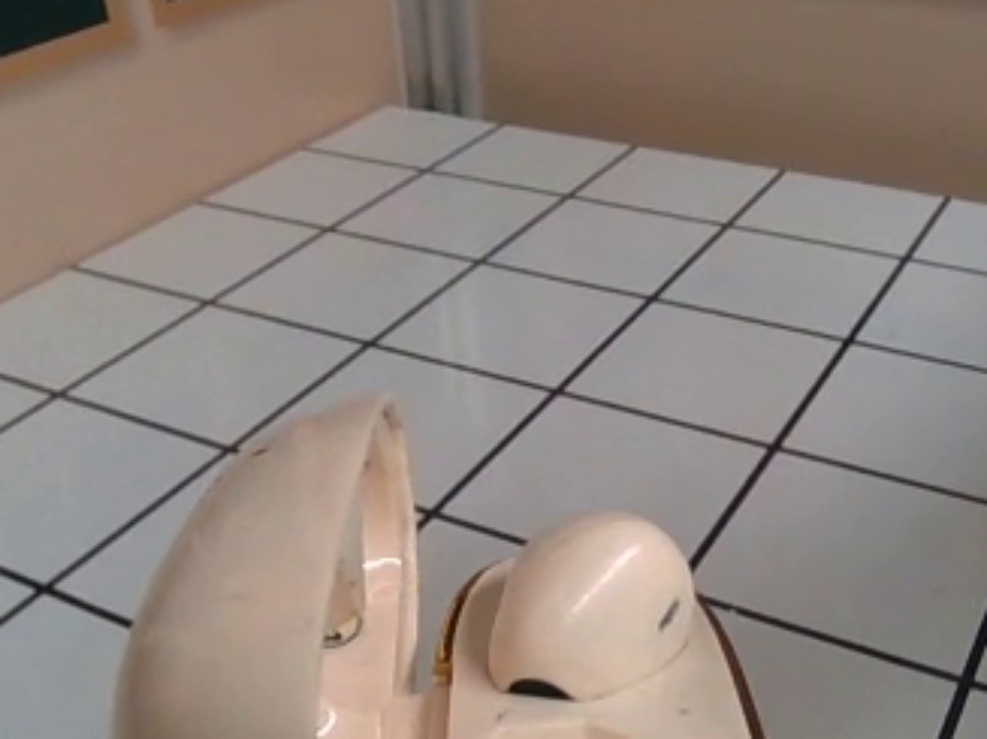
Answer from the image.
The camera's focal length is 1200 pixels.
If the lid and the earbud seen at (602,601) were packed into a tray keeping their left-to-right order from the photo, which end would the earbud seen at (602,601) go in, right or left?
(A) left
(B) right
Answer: B
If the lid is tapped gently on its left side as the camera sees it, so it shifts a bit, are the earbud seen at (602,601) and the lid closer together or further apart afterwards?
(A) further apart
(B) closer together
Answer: B
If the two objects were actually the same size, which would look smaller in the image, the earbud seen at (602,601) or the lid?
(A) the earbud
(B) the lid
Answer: A
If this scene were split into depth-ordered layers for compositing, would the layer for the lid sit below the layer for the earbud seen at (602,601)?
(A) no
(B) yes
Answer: A
